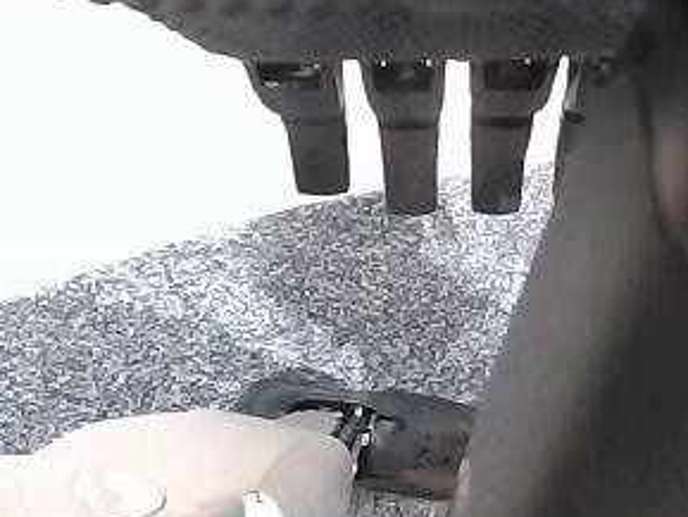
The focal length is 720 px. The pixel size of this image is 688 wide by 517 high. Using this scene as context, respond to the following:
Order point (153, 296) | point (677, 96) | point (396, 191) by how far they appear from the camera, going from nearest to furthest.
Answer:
point (677, 96)
point (396, 191)
point (153, 296)

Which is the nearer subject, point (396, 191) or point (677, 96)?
point (677, 96)

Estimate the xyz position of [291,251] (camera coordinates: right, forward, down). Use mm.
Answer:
(-34, 512, -6)

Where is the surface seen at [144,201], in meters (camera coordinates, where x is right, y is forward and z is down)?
(-0.132, 0.517, -0.040)

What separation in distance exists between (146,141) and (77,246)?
8.3cm

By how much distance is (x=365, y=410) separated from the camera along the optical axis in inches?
18.40

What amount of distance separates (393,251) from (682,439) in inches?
18.18

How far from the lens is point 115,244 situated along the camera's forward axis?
1.679ft

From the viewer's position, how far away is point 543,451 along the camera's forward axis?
59 mm

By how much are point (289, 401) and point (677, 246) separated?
439 mm

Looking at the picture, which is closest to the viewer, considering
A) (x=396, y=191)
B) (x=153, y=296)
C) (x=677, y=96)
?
(x=677, y=96)

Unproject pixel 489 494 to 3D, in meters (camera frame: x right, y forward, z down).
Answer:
(0.014, 0.068, 0.022)

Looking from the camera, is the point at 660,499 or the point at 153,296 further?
the point at 153,296

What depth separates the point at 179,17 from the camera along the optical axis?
0.241 feet

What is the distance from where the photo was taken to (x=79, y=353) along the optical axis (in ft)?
1.648

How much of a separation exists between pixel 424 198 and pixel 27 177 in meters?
0.403

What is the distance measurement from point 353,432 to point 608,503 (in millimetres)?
397

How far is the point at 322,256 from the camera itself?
512 mm

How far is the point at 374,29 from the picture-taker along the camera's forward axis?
7.3 centimetres

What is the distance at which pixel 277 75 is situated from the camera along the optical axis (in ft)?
0.458

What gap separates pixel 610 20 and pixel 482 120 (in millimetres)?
104

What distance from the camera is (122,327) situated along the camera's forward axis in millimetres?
504
